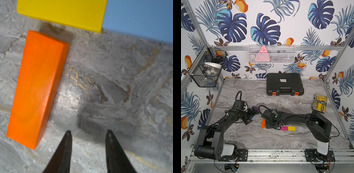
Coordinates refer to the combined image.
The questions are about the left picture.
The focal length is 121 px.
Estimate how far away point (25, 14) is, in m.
0.083
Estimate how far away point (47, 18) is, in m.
0.080
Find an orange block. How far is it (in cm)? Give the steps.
Pixel: (38, 90)
Opposite edges: (19, 143), (49, 36)
Apparent size = √((49 - 19)² + (143 - 36)²) = 111 px
Actual size ≈ 8.7 cm
Depth = focal length × actual size / apparent size = 121 × 8.7 / 111 = 9.5 cm
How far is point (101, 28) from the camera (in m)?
0.077
